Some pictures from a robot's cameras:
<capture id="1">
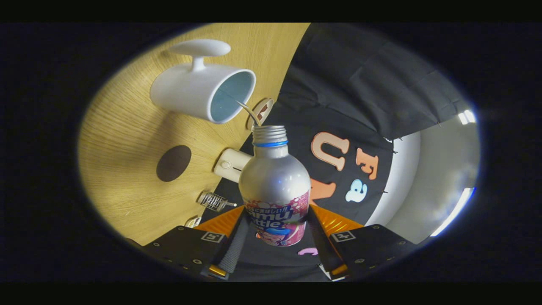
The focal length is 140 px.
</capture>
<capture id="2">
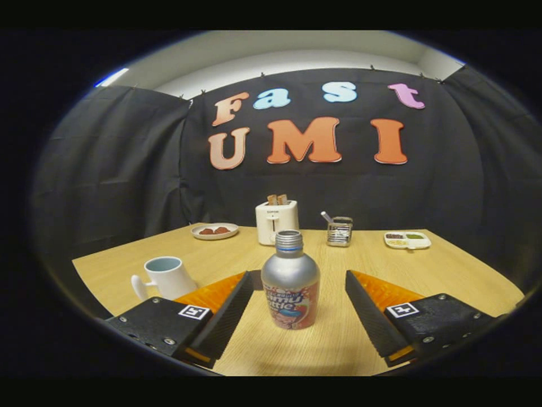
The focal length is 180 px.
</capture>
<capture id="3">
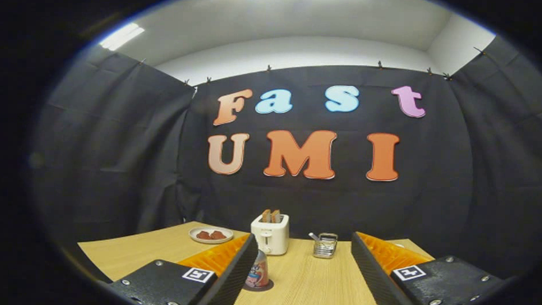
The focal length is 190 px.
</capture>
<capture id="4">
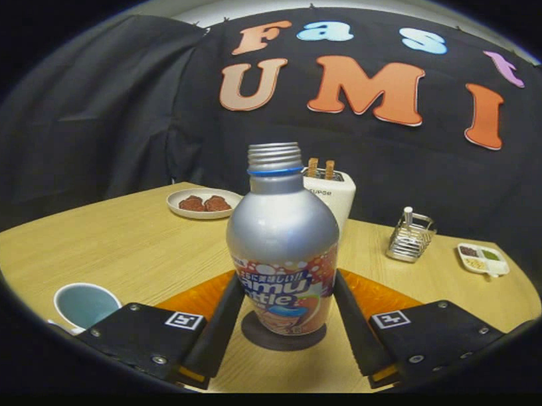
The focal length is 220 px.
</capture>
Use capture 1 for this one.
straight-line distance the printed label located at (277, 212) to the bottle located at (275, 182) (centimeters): 3.2
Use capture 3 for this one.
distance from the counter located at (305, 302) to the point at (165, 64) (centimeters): 292.1
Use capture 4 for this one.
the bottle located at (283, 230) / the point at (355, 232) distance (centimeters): 45.9
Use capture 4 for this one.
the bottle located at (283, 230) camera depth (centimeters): 10.1
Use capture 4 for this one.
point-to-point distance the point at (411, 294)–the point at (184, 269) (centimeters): 36.3
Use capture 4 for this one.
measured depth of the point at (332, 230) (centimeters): 11.2
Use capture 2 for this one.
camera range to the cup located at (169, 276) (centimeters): 24.2
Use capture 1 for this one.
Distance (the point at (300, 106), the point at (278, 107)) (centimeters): 14.4
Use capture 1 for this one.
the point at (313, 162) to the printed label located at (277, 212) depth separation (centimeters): 76.3
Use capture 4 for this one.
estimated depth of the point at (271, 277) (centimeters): 10.8
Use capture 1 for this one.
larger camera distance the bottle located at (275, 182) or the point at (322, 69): point at (322, 69)
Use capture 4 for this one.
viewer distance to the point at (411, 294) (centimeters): 27.2
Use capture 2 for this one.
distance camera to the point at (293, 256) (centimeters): 19.3
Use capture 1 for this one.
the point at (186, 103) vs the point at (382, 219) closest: point at (186, 103)
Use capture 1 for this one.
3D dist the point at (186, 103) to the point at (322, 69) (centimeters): 78.9
